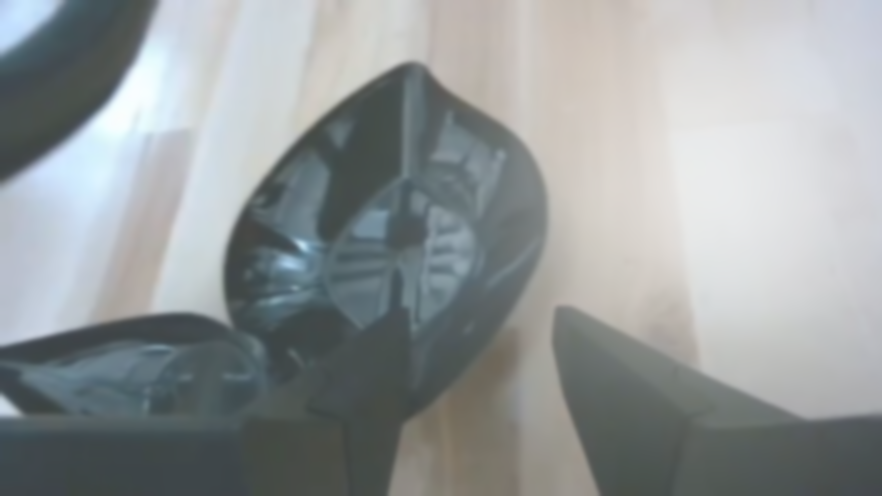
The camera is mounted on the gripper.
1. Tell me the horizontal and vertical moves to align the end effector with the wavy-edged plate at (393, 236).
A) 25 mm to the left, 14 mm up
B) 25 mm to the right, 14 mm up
A
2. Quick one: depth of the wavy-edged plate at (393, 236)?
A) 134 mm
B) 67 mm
A
